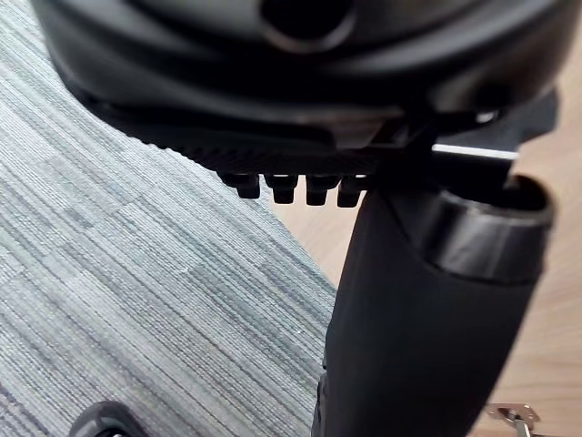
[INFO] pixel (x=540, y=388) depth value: 23.6 cm
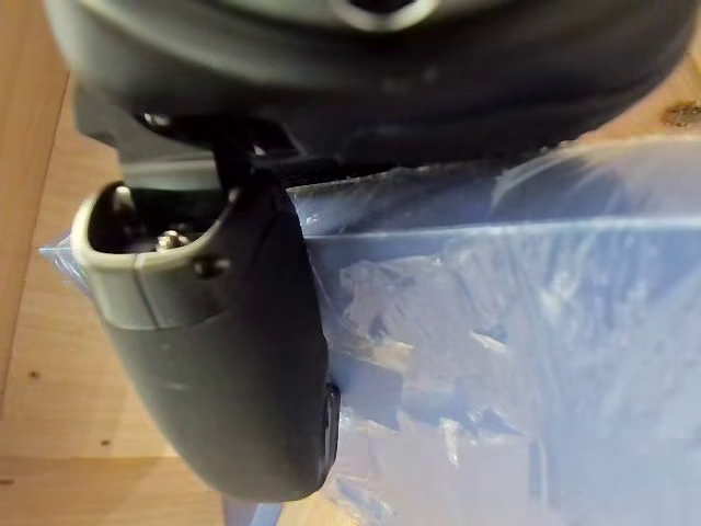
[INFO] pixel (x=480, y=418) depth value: 8.6 cm
